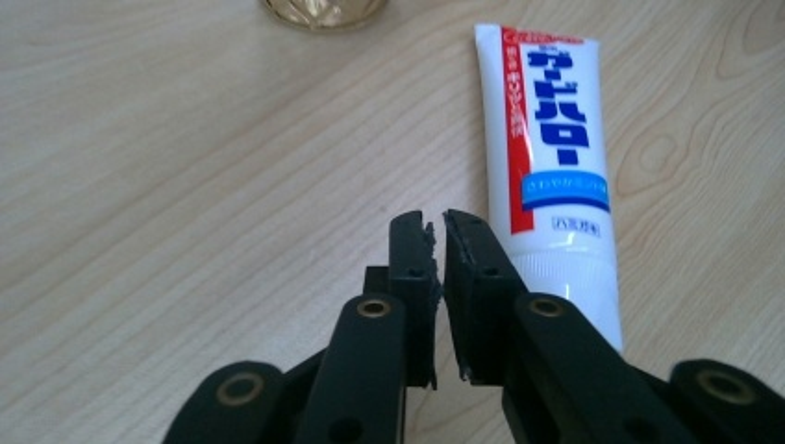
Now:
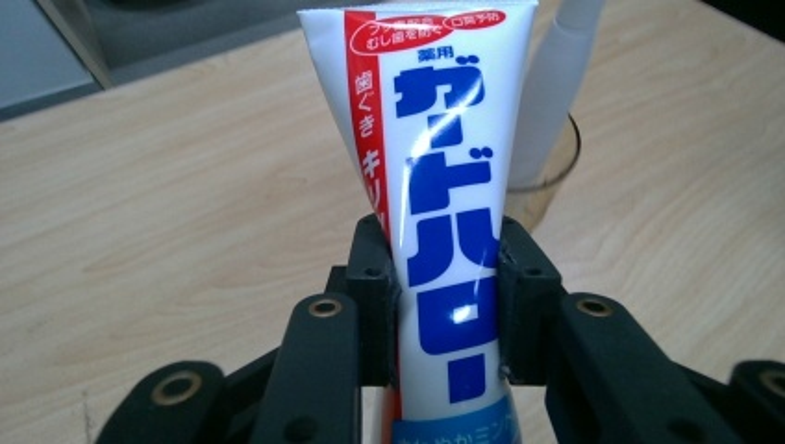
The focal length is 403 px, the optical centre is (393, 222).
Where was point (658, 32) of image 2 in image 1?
out of view
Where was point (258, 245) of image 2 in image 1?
[23, 21]
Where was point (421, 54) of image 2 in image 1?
moved
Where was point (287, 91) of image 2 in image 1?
out of view
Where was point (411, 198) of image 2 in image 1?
moved
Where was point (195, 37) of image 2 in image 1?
out of view
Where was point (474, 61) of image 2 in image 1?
moved
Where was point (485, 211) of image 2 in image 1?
moved
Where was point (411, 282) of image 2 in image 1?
moved
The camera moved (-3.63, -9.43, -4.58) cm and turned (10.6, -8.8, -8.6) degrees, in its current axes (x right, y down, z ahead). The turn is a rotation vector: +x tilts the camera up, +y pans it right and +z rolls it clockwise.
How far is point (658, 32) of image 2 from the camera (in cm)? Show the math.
Match in image 1: out of view, so can't triangulate
Depth ≈ 41.2 cm
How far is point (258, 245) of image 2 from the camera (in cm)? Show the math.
Match in image 1: (23, 21)
Lens distortion: small
Corrected for the turn = (23, 21) rotated by (-10.6, 8.8, 8.6) degrees = (167, 84)
Parallax in y = 84 − 245 = -161 px
Pixels from centre = 84 − 222 = -138 px
Depth = (focal length × move down − pixels from centre × move ahead) ÷ parallax = (403 × (-9.43) − (-138) × (-4.58)) ÷ (-161) = (-3800.29 − 632.04) ÷ (-161) = -4432.33 ÷ (-161) = 27.5 cm
